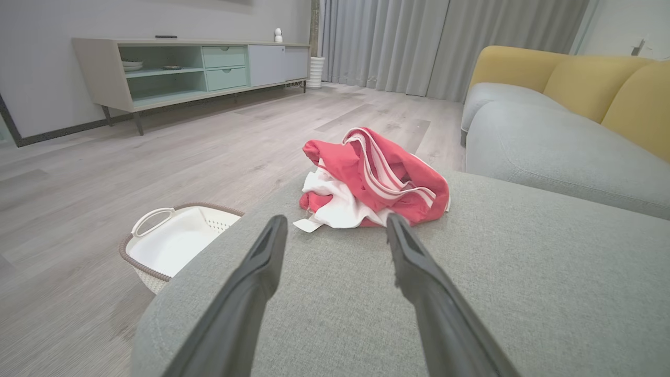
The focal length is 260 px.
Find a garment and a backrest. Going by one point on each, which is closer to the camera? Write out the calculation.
Garment: at (370, 181), depth: about 28.3 cm
Backrest: at (587, 79), depth: about 149.3 cm
Comparison: 28.3 < 149.3
Answer: garment
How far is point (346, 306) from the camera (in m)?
0.219
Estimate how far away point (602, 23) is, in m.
2.111
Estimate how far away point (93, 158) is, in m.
1.222
